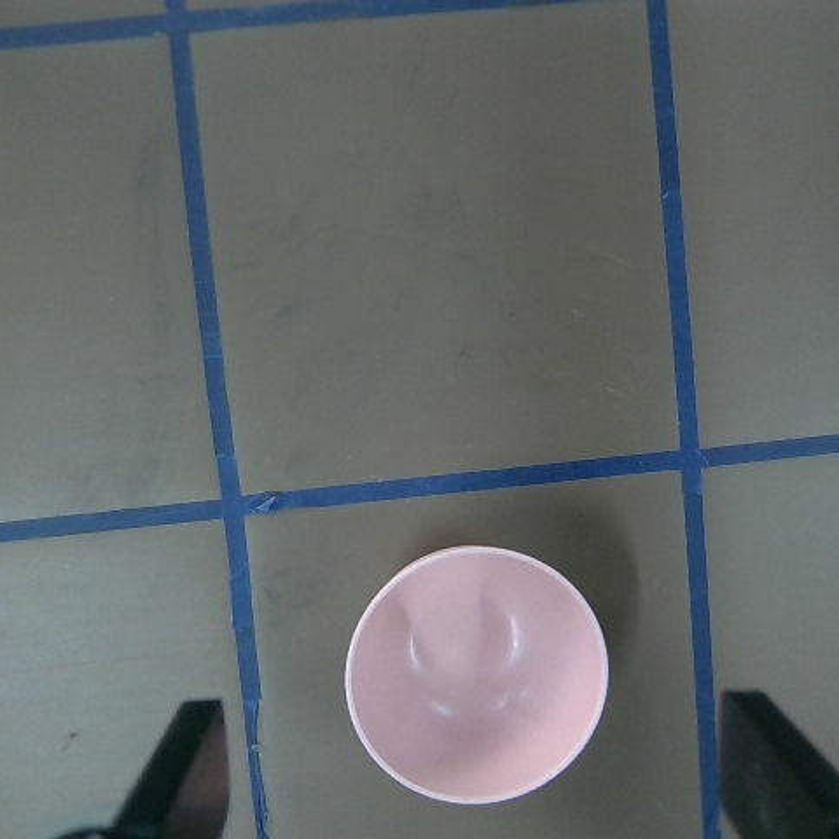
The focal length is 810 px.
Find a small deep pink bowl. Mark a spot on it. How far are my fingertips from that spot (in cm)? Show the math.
Where the fingertips would meet: at (467, 714), depth ≈ 16.0 cm
Small deep pink bowl: at (476, 663), depth ≈ 42.0 cm
Ahead = object depth − fingertip depth = 42.0 − 16.0 = 26.0 cm
Right of the fingertips ≈ 2.4 cm
Down from the fingertips ≈ 6.7 cm
Distance = √(ahead² + right² + down²) = √(26.0² + 2.4² + 6.7²) = 27.0 cm
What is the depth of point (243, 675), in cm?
41.5
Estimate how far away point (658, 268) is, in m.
0.408
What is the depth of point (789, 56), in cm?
40.1
